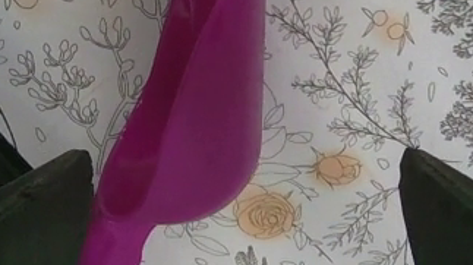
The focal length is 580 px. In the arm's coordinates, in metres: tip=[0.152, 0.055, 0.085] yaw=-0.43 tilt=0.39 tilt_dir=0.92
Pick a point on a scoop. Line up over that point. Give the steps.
Scoop: at (183, 157)
Spot straight below the gripper: (239, 111)
Error right in the image ≈ -0.016 m
Error up in the image ≈ -0.010 m
Image right, in the arm's axes = (cos(yaw), sin(yaw)) = (cos(-0.43), sin(-0.43)) = (0.909, -0.417)
Image up, in the arm's axes = (-sin(yaw), cos(yaw)) = (0.417, 0.909)
Move = error right * image right + error up * image up = -0.016 * (0.909, -0.417) + (-0.010) * (0.417, 0.909) = (-0.019, -0.002) m
Goal = tip + move = (0.152, 0.055) + (-0.019, -0.002) = (0.133, 0.053) m
Length of the move = sqrt((-0.019)^2 + (-0.002)^2) = 0.019 m
Lined up to begin with (within 0.02 m)? 0.019 < 0.02, so yes
